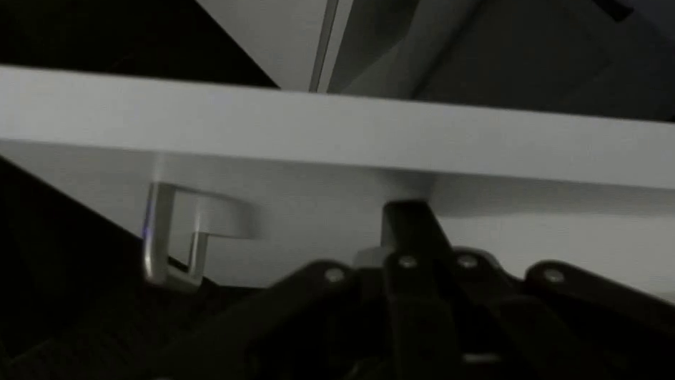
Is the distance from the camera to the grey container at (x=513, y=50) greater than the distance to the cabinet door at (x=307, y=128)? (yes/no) Yes.
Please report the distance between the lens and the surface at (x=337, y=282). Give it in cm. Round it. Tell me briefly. 12 cm from the camera.
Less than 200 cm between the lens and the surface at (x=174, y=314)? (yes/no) Yes.
